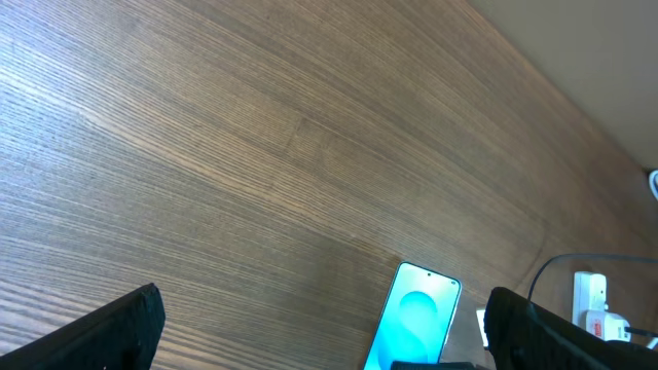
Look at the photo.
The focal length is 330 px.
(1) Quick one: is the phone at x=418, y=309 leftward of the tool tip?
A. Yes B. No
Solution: B
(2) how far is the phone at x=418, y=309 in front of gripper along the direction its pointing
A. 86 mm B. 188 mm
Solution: B
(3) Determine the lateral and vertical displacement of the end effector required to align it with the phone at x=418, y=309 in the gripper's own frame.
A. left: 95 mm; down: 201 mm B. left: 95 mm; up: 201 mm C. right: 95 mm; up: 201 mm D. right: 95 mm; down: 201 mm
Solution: D
